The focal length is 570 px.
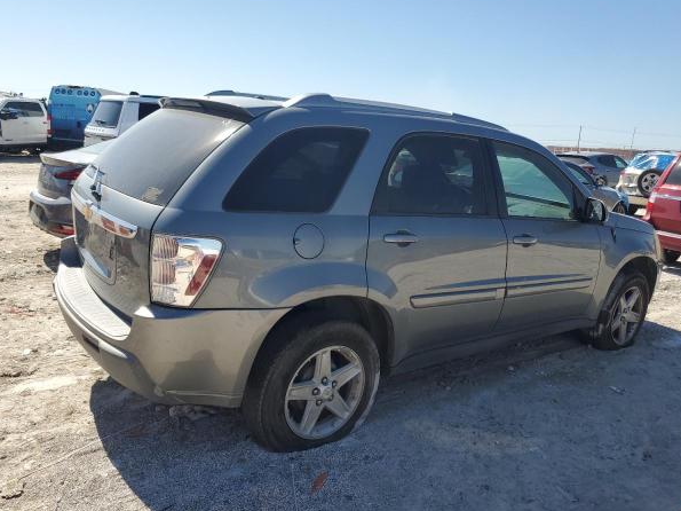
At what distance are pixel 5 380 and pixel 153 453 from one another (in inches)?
52.7

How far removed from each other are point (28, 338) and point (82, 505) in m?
2.13

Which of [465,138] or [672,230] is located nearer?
[465,138]

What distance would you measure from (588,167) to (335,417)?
660 inches

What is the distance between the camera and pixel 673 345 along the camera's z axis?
17.4 ft

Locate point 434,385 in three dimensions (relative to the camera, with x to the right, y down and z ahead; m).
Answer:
(0.67, 0.92, 4.07)

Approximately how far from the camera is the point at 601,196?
10937 mm

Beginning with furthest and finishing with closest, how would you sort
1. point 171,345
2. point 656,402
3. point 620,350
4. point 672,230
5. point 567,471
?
1. point 672,230
2. point 620,350
3. point 656,402
4. point 567,471
5. point 171,345

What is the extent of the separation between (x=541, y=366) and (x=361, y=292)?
7.40ft

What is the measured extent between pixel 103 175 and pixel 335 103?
4.58 feet

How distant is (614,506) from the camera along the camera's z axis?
9.56ft

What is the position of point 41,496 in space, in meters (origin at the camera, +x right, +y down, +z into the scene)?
(-1.39, 1.12, 2.65)

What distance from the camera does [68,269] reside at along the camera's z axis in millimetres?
3517

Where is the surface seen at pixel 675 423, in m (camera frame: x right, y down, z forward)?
(2.25, 1.13, 3.84)

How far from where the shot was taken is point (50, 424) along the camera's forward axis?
3.23 meters

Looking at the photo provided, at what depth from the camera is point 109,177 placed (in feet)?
10.6

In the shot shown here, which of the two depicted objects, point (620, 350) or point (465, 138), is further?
point (620, 350)

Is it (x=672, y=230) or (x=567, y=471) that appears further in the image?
(x=672, y=230)

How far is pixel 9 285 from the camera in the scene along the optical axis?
543 centimetres

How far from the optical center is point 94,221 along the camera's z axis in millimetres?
3135

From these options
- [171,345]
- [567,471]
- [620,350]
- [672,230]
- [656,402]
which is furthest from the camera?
[672,230]

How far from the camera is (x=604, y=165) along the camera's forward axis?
19.3 m

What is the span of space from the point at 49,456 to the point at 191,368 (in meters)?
0.98
